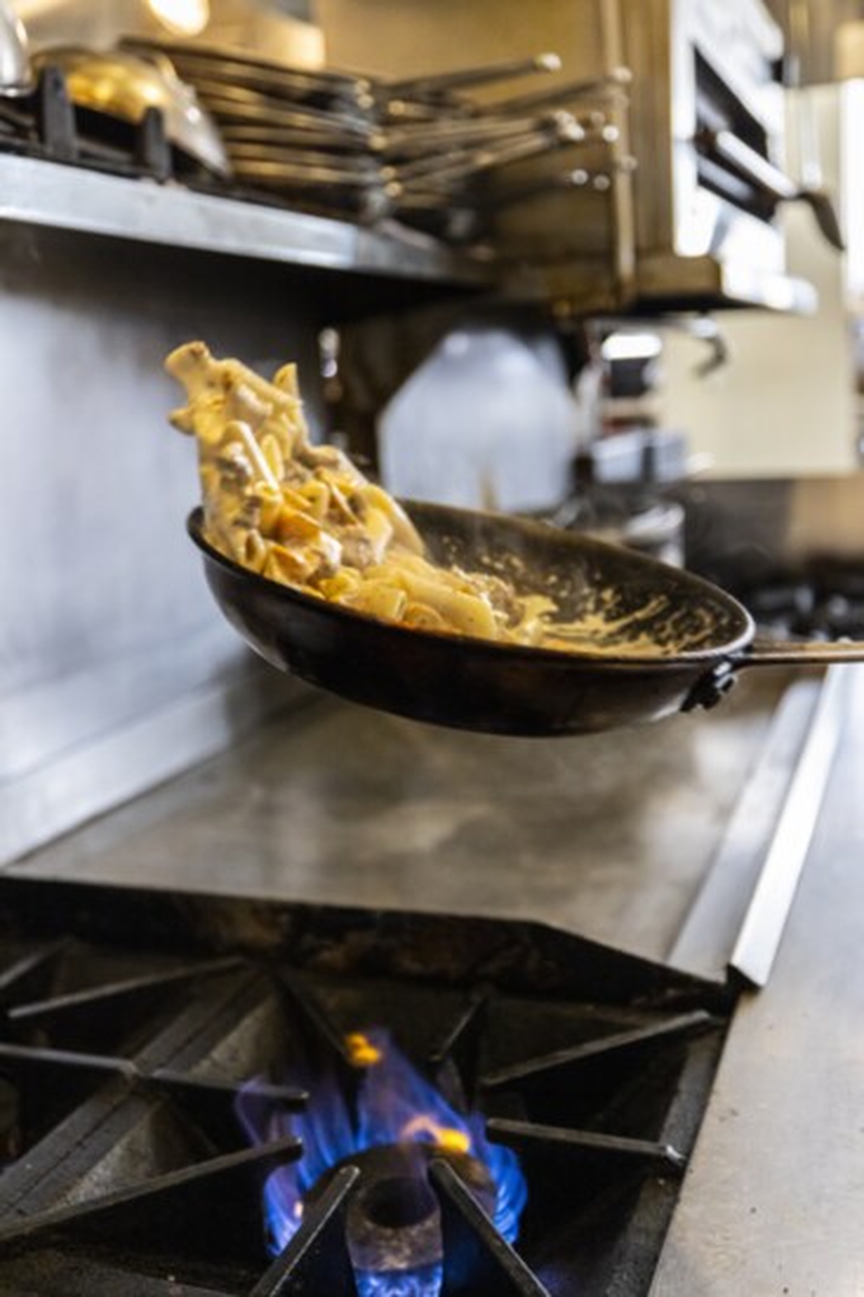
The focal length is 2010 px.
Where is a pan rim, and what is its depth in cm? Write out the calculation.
Location: (483, 643)
Edges: (196, 544), (747, 648)
Apparent span = sqrt((747 - 196)^2 + (648 - 544)^2) = 561 px
Physical span: about 28.0 cm
Depth = focal length * physical span / apparent span = 2010 * 28.0 / 561 = 100.3 cm
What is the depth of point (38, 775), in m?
1.40
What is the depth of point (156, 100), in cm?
131.7
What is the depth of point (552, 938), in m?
1.16
